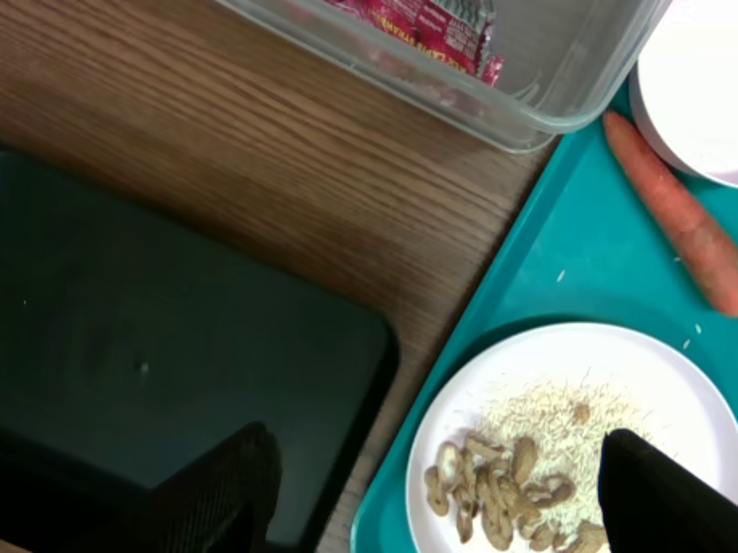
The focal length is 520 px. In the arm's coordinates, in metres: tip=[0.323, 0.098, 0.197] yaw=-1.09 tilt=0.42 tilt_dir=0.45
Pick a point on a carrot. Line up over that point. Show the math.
Carrot: at (714, 258)
Going straight down, the gripper lands at: (434, 312)
Offset right in the image ≈ 0.145 m
Offset up in the image ≈ 0.033 m
Image right, in the arm's axes = (cos(yaw), sin(yaw)) = (cos(-1.09), sin(-1.09)) = (0.462, -0.887)
Image up, in the arm's axes = (-sin(yaw), cos(yaw)) = (0.887, 0.462)
Move = offset right * image right + offset up * image up = 0.145 * (0.462, -0.887) + 0.033 * (0.887, 0.462) = (0.096, -0.113) m
Goal = tip + move = (0.323, 0.098) + (0.096, -0.113) = (0.419, -0.015) m
Distance to move = sqrt(0.096^2 + (-0.113)^2) = 0.148 m
Already lined up (within 0.02 m)? 0.148 >= 0.02, so no
